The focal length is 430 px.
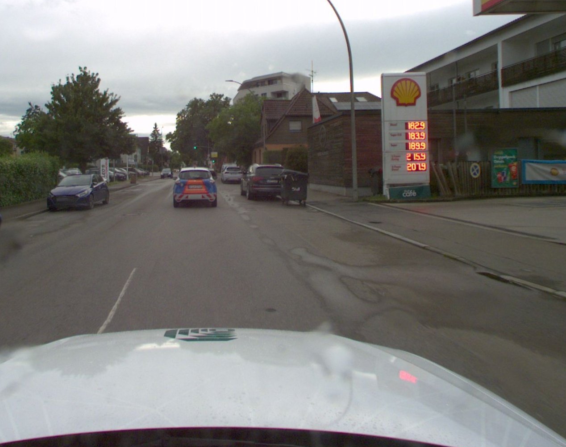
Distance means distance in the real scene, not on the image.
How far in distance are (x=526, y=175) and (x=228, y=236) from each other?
1528 cm

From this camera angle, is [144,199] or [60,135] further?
[60,135]

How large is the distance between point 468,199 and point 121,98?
74.5 ft

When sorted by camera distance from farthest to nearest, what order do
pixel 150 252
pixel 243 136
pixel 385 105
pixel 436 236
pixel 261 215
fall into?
pixel 243 136 → pixel 385 105 → pixel 261 215 → pixel 436 236 → pixel 150 252

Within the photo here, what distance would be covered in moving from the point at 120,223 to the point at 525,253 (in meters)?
9.45

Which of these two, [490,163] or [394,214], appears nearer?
[394,214]

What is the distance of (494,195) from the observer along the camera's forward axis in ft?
65.2

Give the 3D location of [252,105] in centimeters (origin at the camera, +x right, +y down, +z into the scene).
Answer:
(-382, -1388, 5100)

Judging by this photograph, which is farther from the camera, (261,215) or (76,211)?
(76,211)

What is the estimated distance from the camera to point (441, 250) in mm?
8920

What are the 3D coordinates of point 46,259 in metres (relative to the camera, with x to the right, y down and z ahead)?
(-4.27, 0.69, 7.25)

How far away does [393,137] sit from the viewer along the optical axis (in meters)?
18.2

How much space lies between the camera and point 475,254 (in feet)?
28.1

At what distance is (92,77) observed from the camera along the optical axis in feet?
97.6

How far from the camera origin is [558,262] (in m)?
7.88

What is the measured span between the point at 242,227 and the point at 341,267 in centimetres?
480

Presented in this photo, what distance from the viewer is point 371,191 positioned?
21356mm

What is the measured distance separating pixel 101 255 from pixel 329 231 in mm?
5594

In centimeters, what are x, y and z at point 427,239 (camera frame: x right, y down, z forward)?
(285, 26, 992)

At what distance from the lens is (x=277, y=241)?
367 inches

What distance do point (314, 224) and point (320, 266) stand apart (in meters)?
5.37

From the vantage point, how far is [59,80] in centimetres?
2805

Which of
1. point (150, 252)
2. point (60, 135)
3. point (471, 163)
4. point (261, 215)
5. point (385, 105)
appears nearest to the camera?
point (150, 252)
